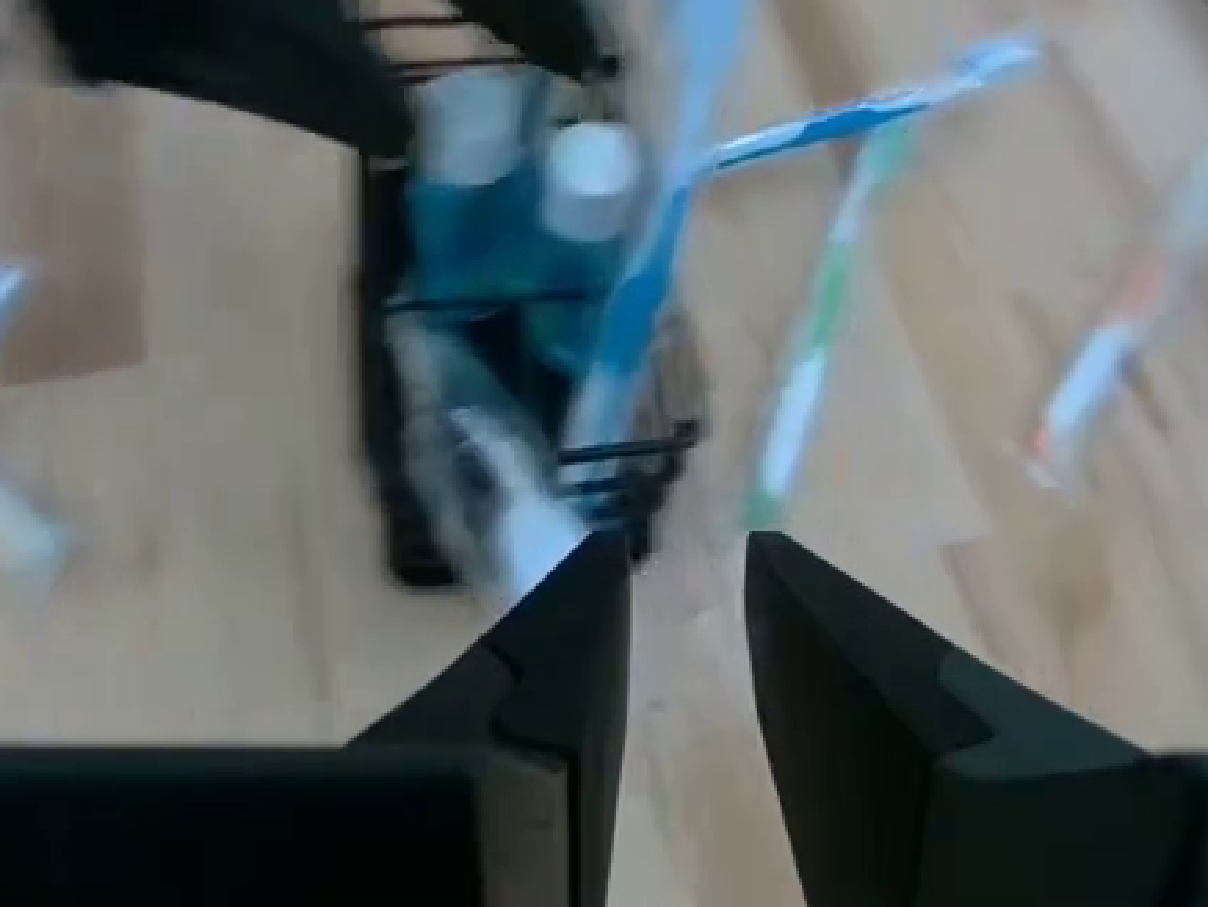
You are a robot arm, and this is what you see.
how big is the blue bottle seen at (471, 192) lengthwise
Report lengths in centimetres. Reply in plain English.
It comes to about 5.3 cm.
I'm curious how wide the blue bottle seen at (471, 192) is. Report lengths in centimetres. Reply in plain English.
The blue bottle seen at (471, 192): about 2.9 cm.
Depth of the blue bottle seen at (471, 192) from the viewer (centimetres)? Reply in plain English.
It's about 21.1 cm away.
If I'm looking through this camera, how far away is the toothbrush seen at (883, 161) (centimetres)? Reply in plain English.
35.6 cm.
